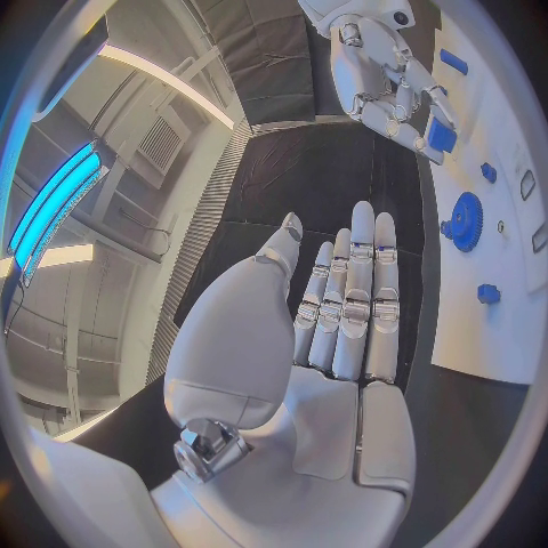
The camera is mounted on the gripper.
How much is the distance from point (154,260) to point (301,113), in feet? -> 6.4 ft
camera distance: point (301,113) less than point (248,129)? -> Yes
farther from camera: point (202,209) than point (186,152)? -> No
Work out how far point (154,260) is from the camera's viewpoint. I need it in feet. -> 4.9 ft
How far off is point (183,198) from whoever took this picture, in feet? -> 5.2 ft
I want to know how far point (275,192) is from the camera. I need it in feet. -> 3.1 ft
